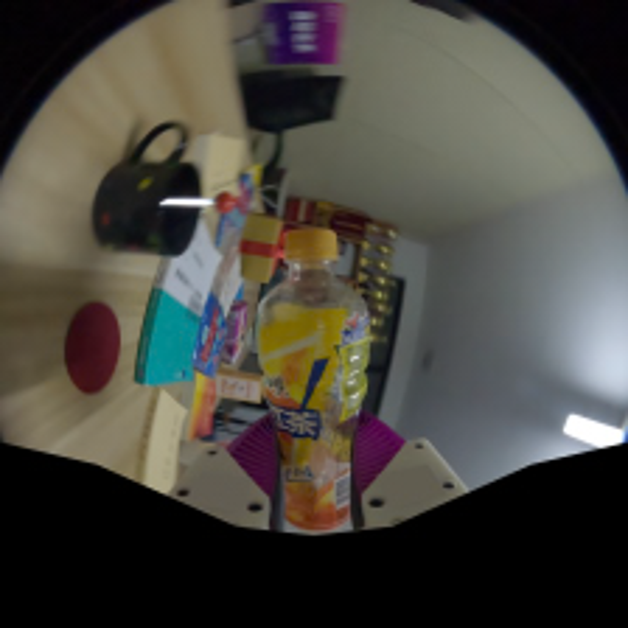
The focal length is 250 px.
need distance pixel (480, 292) to pixel (469, 326)
I need it in metres. Digits only.
0.43
Say the depth of pixel (385, 110). I need it in metres. Digits only.
1.28
Pixel (220, 421) is how far from the camera in metres? Digits only.
3.38
I want to know how far pixel (407, 290) is from the camera. I need it in metres. Digits only.
3.64
